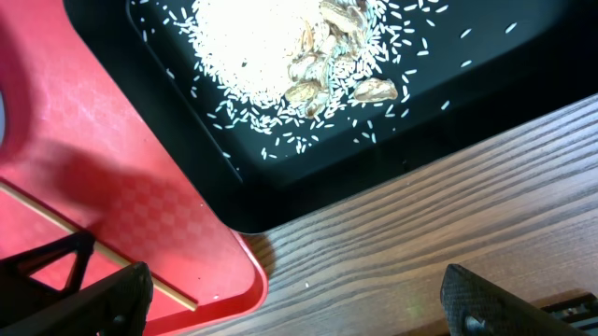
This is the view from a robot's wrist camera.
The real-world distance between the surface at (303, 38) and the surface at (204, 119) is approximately 9.2 centimeters.
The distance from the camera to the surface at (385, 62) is 19.0 centimeters.
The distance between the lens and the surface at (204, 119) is 22.2 centimeters.
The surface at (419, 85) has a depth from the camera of 19.5 centimeters.
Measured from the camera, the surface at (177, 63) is 20.7 centimeters away.
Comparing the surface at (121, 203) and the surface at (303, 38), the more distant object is the surface at (121, 203).
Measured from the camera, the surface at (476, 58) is 18.4 centimeters away.
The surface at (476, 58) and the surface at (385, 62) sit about 5.4 centimeters from each other.
